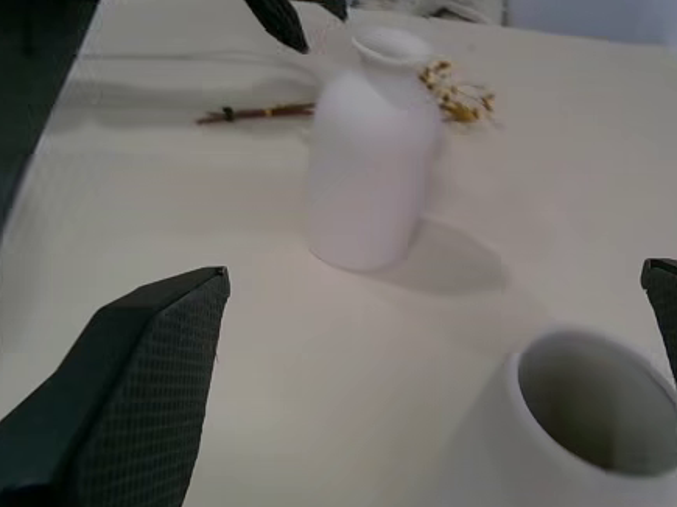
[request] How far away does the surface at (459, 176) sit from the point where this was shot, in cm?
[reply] 48.3 centimeters
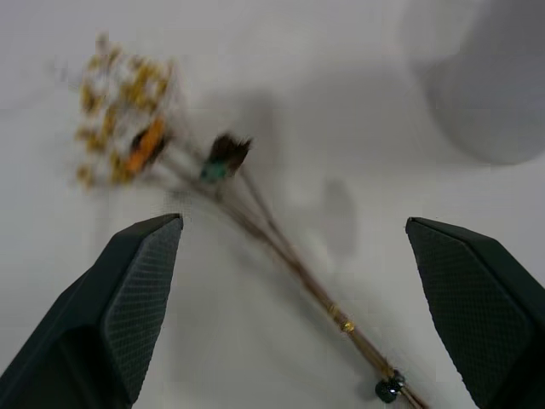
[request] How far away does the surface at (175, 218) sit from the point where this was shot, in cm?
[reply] 9.9 centimeters
